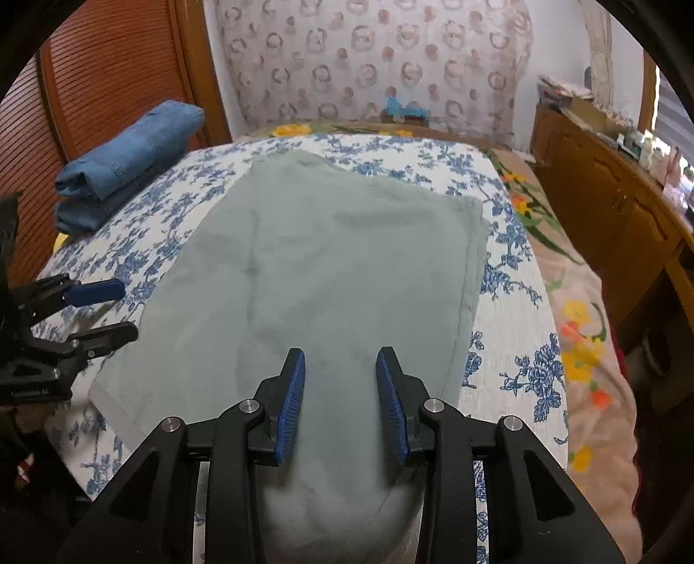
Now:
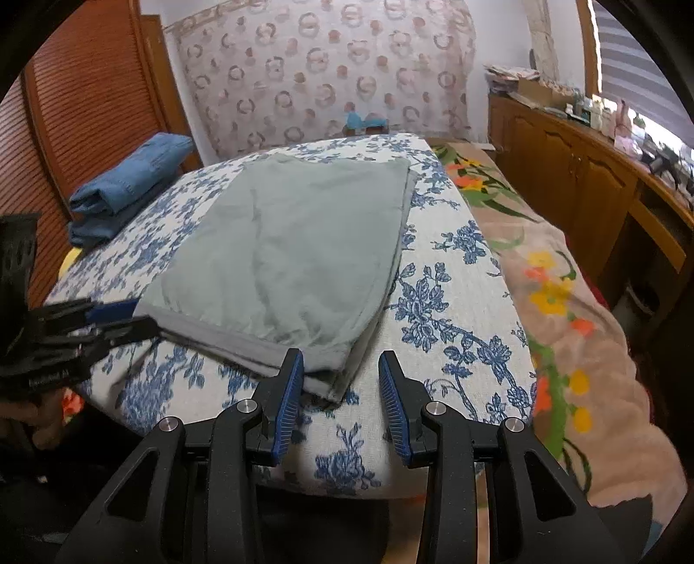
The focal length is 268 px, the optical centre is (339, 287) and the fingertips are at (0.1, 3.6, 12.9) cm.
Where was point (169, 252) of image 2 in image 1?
[142, 284]
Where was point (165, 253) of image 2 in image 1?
[138, 283]
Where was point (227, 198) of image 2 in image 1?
[222, 216]
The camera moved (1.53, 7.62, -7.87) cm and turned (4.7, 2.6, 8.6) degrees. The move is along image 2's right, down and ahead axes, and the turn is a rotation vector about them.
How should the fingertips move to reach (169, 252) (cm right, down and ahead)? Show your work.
Match in image 1: (142, 284)
Lens distortion: too large to triangulate
Depth by eye ≈ 25.3 cm
Right of the camera ≈ -18.9 cm
Down from the camera ≈ -3.8 cm
Offset = (right, down, depth) − fingertips = (-18.9, -3.8, 25.3) − (0.1, 3.6, 12.9) = (-19.0, -7.4, 12.4) cm
Between the fingers? no
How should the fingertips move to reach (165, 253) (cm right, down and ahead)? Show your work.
Match in image 1: (138, 283)
Lens distortion: too large to triangulate
Depth by eye ≈ 25.4 cm
Right of the camera ≈ -19.6 cm
Down from the camera ≈ -3.8 cm
Offset = (right, down, depth) − fingertips = (-19.6, -3.8, 25.4) − (0.1, 3.6, 12.9) = (-19.7, -7.4, 12.5) cm
Between the fingers? no
